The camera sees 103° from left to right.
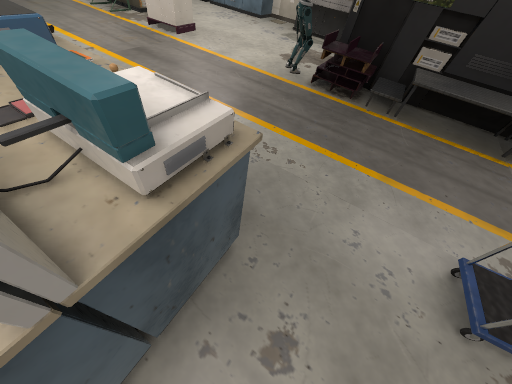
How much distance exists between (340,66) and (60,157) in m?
3.57

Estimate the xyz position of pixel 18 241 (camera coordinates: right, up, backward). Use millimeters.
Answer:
(-378, -79, -327)

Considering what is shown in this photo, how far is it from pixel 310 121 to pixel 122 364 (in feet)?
8.86

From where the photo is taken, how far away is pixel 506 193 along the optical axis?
7.158 ft

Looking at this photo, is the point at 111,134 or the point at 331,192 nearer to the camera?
the point at 111,134

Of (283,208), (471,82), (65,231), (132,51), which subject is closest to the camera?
(65,231)

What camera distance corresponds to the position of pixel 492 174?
238.3 centimetres

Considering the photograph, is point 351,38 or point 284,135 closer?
point 284,135

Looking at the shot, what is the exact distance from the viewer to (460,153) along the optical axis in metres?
2.60

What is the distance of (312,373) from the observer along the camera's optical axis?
1.02 m

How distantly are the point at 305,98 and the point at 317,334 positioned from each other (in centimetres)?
293.0

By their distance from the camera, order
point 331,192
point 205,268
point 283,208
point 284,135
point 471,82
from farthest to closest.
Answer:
point 471,82, point 284,135, point 331,192, point 283,208, point 205,268

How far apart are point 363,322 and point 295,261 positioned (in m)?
0.50

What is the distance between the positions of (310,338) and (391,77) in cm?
394.4

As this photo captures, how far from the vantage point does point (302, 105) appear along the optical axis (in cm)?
289.2

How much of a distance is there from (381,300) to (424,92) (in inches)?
137.63

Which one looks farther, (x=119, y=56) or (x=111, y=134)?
(x=119, y=56)

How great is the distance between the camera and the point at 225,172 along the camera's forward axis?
72.6 cm

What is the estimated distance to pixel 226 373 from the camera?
977 millimetres

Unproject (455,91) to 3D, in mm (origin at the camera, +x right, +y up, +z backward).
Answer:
(2518, 1269, -2592)

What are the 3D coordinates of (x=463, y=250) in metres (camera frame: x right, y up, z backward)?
(1.642, -0.463, -1.625)

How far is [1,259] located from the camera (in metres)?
0.26

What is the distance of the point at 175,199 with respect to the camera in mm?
545
